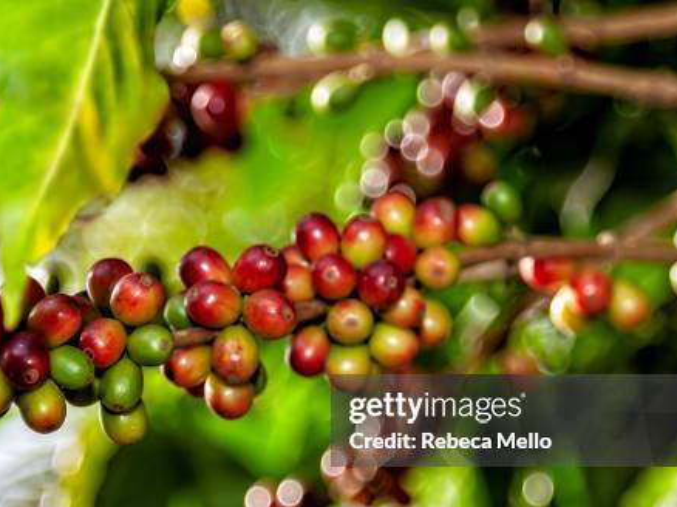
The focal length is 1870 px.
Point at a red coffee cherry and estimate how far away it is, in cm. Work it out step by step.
Pixel: (214, 303)
Edges: (184, 299), (241, 308)
Size in pixels = sqrt((241 - 184)^2 + (308 - 299)^2) = 58 px
Real size: about 1.5 cm
Distance from the camera = focal length * real size / size in pixels = 1870 * 1.5 / 58 = 48.4 cm
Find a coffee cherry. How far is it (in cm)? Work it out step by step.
Pixel: (235, 354)
Edges: (234, 326), (235, 384)
Size in pixels = sqrt((235 - 234)^2 + (384 - 326)^2) = 58 px
Real size: about 1.5 cm
Distance from the camera = focal length * real size / size in pixels = 1870 * 1.5 / 58 = 48.4 cm
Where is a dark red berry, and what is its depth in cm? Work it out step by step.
Pixel: (25, 360)
Edges: (20, 333), (30, 388)
Size in pixels = sqrt((30 - 20)^2 + (388 - 333)^2) = 56 px
Real size: about 1.4 cm
Distance from the camera = focal length * real size / size in pixels = 1870 * 1.4 / 56 = 46.8 cm
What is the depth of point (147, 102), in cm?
51.7
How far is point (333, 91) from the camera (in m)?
0.63
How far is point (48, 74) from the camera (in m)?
0.49
